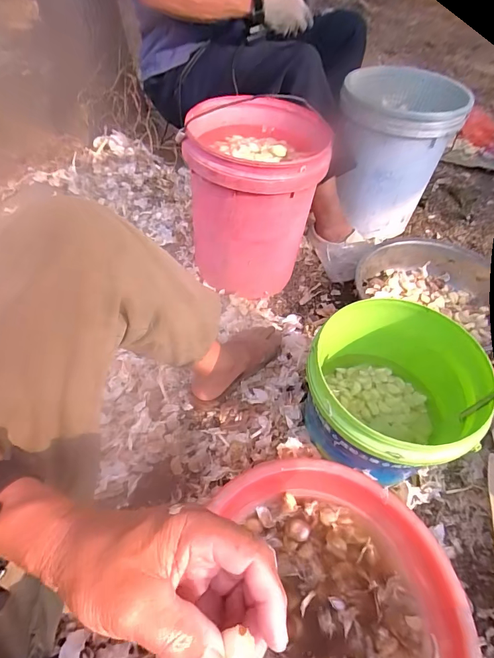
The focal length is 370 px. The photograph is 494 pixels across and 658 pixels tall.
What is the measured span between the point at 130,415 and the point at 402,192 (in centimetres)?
92.2

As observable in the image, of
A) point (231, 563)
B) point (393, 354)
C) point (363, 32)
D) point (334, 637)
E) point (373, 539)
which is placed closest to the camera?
point (231, 563)

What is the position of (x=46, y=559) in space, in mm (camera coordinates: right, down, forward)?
(-117, 134, 217)

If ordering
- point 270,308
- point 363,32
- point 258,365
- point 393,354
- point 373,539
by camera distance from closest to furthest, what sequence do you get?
1. point 373,539
2. point 393,354
3. point 258,365
4. point 270,308
5. point 363,32

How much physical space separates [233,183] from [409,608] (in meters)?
0.740

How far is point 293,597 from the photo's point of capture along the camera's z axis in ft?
1.770

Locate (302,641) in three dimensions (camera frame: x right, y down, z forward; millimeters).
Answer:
(75, 424, 505)

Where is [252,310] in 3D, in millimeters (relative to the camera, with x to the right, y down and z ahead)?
(14, -48, 949)

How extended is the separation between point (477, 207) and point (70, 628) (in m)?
1.594

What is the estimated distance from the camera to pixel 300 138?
2.855ft

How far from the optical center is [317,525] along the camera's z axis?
59.4 centimetres

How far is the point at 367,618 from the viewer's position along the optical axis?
0.518 meters

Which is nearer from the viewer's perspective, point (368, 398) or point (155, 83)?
point (368, 398)

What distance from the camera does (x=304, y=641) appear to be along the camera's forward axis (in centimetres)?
50.5

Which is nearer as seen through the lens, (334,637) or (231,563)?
(231,563)

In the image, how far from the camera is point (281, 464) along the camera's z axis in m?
0.582

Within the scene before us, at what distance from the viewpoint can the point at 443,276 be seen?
102.0 centimetres

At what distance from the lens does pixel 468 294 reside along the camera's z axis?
98.7 centimetres

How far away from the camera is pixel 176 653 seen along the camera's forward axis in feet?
0.659

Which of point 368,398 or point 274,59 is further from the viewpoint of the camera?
point 274,59

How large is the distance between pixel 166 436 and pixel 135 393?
114 mm

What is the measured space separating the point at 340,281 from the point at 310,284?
0.087 metres

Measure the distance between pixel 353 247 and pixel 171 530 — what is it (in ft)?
3.059
